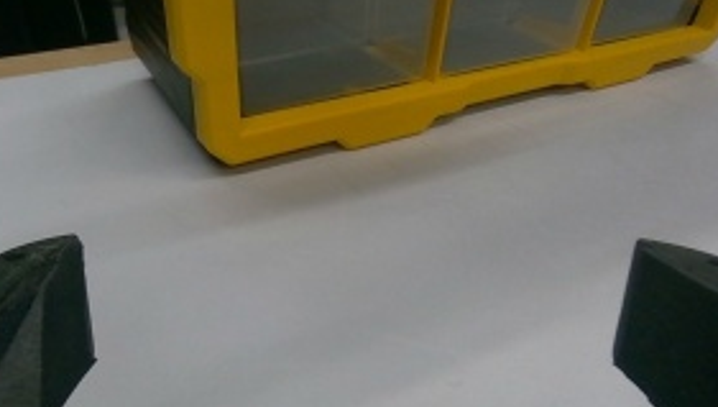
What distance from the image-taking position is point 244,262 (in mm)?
217

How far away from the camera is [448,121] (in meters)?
0.338

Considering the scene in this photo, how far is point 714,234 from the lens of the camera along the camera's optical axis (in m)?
0.262

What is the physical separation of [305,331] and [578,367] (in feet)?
0.302

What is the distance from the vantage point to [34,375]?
7.1cm

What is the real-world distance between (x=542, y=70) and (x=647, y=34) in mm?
111

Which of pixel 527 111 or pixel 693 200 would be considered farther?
pixel 527 111

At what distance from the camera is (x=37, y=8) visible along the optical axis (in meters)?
1.417

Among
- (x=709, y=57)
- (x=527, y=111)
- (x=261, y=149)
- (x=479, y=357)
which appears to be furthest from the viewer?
(x=709, y=57)

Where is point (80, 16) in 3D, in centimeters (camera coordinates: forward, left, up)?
(145.3, 76.1, 51.1)

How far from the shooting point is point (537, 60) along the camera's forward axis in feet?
1.186

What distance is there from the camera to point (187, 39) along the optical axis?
0.725 feet

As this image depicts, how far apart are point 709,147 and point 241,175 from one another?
0.262 metres

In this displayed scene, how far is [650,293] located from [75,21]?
168.4 cm

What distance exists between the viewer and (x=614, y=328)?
20.6 centimetres

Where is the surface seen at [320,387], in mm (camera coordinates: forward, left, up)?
(172, 12, -58)

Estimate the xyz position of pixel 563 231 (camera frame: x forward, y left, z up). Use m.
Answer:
(0.254, -0.089, -0.013)

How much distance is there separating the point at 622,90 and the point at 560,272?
0.217 metres

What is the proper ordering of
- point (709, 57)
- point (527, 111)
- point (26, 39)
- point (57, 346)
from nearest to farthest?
point (57, 346) → point (527, 111) → point (709, 57) → point (26, 39)

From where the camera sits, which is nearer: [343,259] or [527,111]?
[343,259]

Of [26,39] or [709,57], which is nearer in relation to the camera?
[709,57]

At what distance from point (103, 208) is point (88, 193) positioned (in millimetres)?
16

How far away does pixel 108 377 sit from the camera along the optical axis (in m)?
0.166
